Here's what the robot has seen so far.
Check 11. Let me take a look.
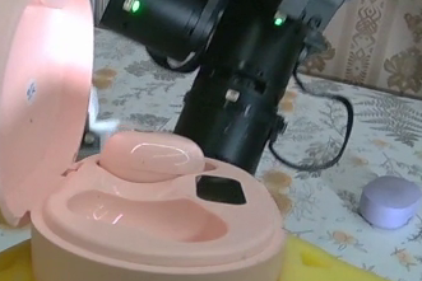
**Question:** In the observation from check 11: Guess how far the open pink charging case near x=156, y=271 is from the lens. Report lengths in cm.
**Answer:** About 5.8 cm.

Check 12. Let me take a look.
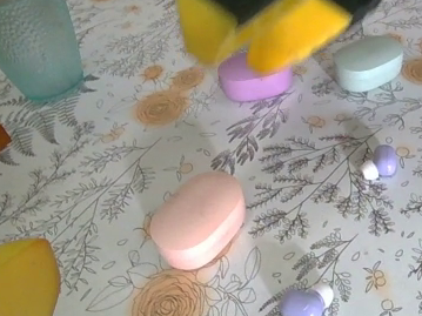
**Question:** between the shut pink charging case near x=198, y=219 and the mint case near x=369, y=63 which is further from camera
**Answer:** The mint case.

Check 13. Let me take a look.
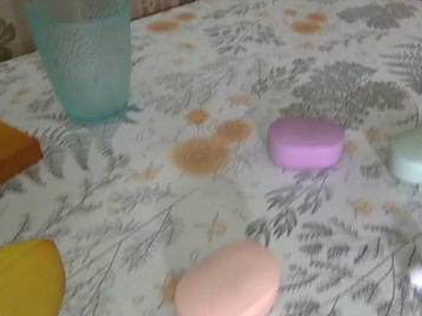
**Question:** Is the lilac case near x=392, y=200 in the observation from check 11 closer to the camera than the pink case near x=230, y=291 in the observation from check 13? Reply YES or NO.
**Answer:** NO.

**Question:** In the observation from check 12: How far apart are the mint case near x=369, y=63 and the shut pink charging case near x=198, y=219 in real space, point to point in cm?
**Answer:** About 17.7 cm.

